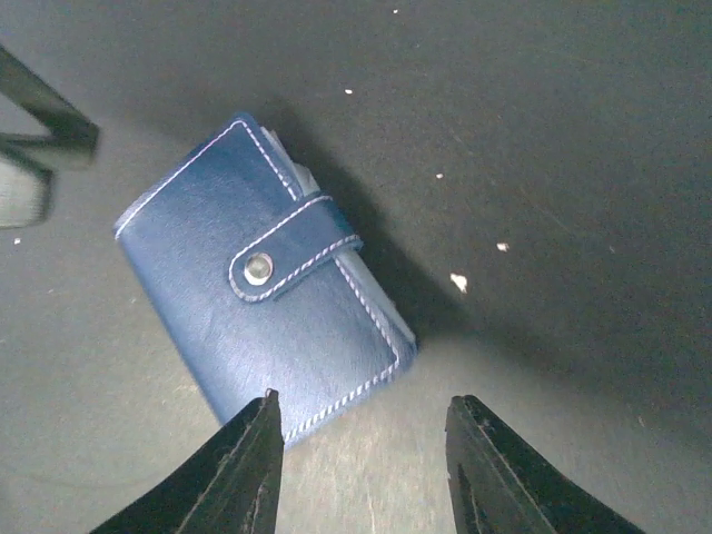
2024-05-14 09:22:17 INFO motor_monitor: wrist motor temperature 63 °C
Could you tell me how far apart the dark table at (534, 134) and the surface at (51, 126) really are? 156 mm
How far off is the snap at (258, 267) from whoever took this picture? 142 mm
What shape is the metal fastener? The metal fastener is round.
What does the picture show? A blue wallet-like item with a snap strap lies on a dark, speckled surface, with black gripper fingers at the bottom edge.
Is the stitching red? No, it's white.
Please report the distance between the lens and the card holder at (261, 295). 141 mm
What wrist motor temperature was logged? 63 °C
